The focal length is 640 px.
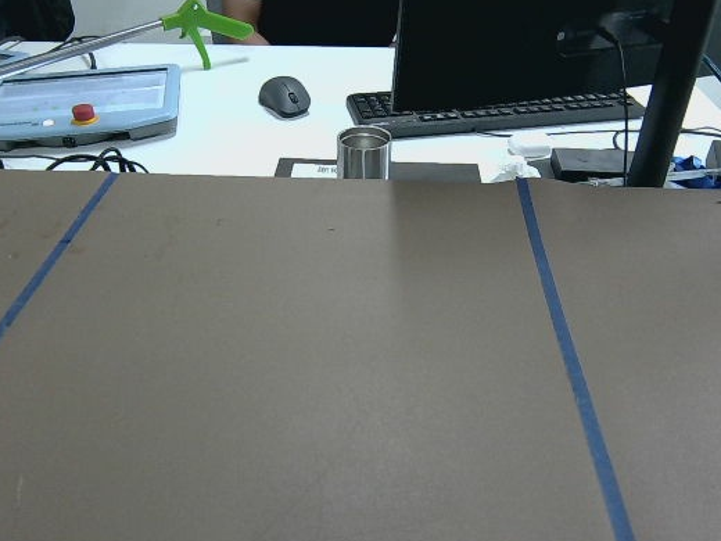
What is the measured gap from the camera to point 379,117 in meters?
0.942

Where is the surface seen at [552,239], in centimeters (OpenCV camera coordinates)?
(16.3, -2.7, 54.9)

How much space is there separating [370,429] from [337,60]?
0.921 m

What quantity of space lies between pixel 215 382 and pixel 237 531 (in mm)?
107

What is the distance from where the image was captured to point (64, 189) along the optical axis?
60.4 centimetres

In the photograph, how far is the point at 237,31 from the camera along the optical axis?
112.8 cm

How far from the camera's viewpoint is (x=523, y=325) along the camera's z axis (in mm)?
464

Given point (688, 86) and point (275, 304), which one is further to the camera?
point (688, 86)

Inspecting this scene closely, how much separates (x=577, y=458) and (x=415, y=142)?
61.5 cm

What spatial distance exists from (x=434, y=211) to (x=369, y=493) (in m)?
0.293

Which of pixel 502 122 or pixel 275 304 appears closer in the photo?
pixel 275 304

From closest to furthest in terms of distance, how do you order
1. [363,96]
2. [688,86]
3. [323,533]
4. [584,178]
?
[323,533]
[688,86]
[584,178]
[363,96]

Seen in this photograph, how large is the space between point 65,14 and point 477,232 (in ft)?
4.846

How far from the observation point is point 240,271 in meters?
0.509

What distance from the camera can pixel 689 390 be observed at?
41.8 cm

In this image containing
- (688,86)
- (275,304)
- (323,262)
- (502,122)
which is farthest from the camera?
(502,122)

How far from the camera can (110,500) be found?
0.348 metres

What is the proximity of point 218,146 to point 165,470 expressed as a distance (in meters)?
0.612

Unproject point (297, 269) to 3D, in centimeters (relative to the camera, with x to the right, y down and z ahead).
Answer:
(-5.0, -0.1, 51.0)

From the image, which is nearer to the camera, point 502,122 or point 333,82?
point 502,122

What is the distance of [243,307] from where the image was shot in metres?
0.475

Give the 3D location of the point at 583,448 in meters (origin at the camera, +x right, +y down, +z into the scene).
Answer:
(0.130, 0.104, 0.381)

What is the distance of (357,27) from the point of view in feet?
4.437
